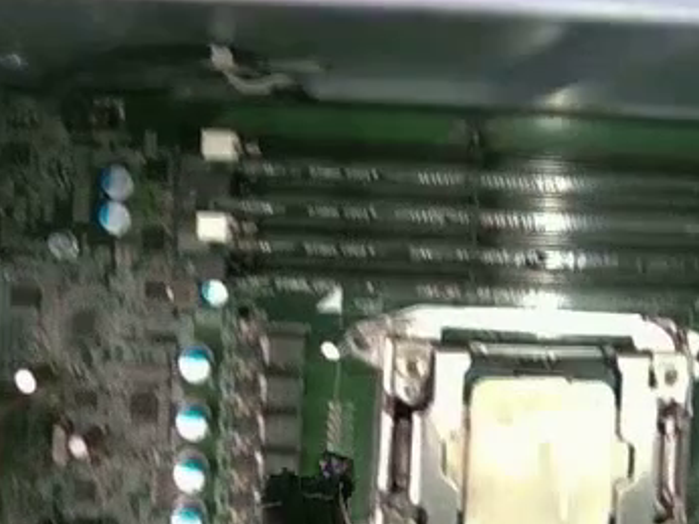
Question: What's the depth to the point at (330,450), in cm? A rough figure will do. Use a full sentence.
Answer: The depth of the point at (330,450) is 23 cm.

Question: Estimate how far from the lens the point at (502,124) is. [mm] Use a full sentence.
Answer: The depth of the point at (502,124) is 223 mm.

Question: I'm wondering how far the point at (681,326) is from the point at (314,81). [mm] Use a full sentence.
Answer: The real-world distance between the point at (314,81) and the point at (681,326) is approximately 122 mm.

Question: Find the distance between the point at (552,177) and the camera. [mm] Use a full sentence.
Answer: The depth of the point at (552,177) is 226 mm.

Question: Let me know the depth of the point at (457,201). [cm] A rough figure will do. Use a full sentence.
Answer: The distance from the camera to the point at (457,201) is 22 cm.

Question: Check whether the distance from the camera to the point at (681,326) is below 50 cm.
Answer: Yes

